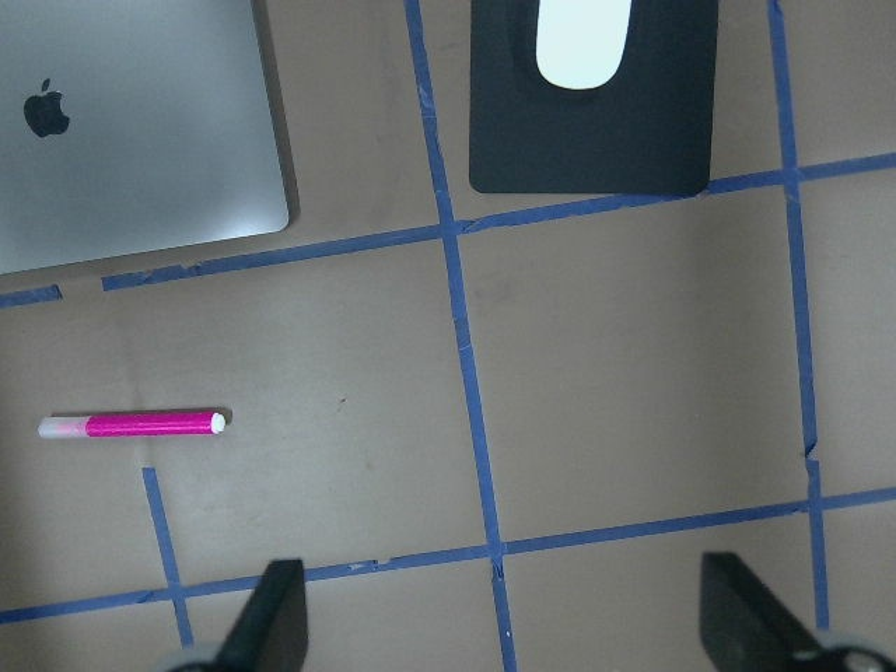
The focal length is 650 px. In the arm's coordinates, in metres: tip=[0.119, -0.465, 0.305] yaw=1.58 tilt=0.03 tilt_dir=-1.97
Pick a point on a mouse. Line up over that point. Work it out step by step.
Mouse: pixel (580, 34)
Where the gripper would land: (482, 382)
Error right in the image: about 0.065 m
Error up in the image: about 0.234 m
Image right, in the arm's axes = (cos(yaw), sin(yaw)) = (cos(1.58), sin(1.58)) = (-0.009, 1.000)
Image up, in the arm's axes = (-sin(yaw), cos(yaw)) = (-1.000, -0.009)
Move = error right * image right + error up * image up = 0.065 * (-0.009, 1.000) + 0.234 * (-1.000, -0.009) = (-0.235, 0.063) m
Goal = tip + move = (0.119, -0.465) + (-0.235, 0.063) = (-0.116, -0.402) m
Distance to move = sqrt((-0.235)^2 + 0.063^2) = 0.243 m
Lined up before the move (within 0.02 m)? 0.243 >= 0.02, so no
